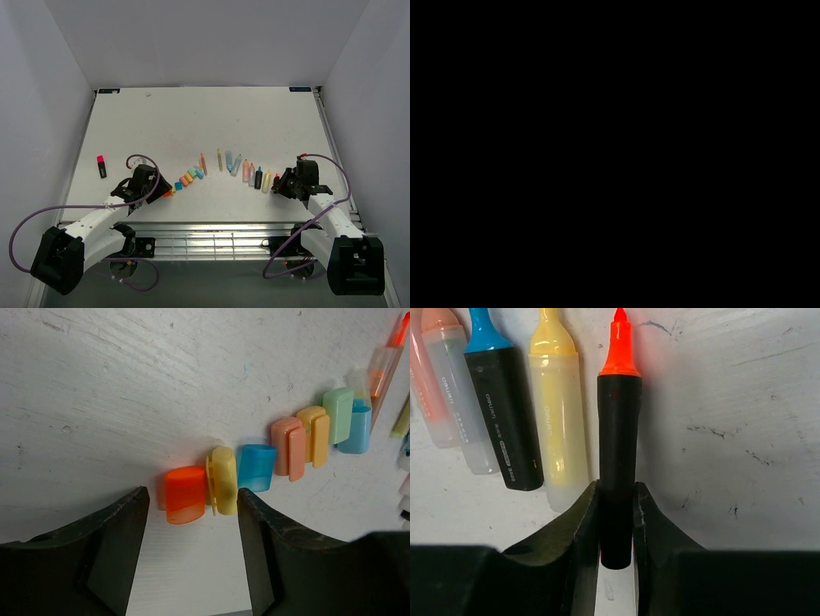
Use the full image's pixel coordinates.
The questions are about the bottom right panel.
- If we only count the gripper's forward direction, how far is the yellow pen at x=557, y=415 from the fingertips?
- 0.023 m
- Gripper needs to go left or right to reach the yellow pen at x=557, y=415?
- Left
